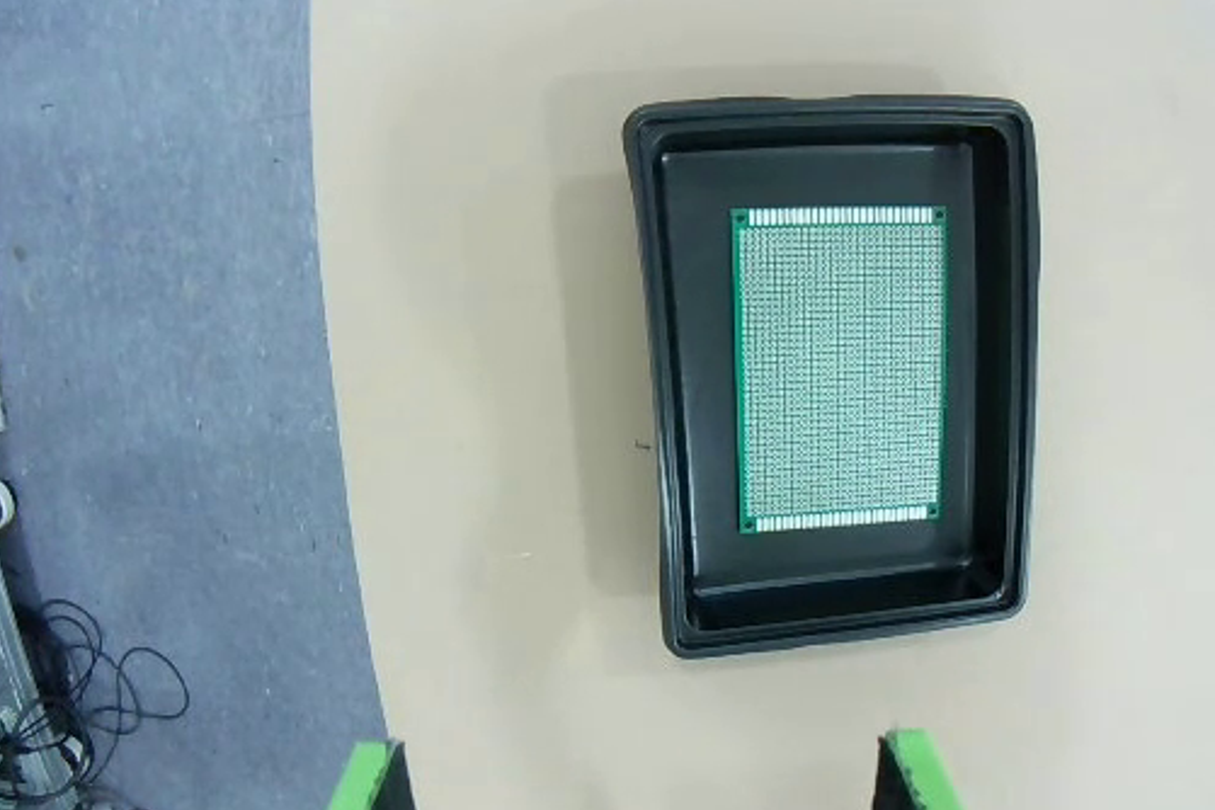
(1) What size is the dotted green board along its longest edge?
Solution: 119 mm
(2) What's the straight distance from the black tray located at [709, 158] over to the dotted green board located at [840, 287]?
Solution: 65 mm
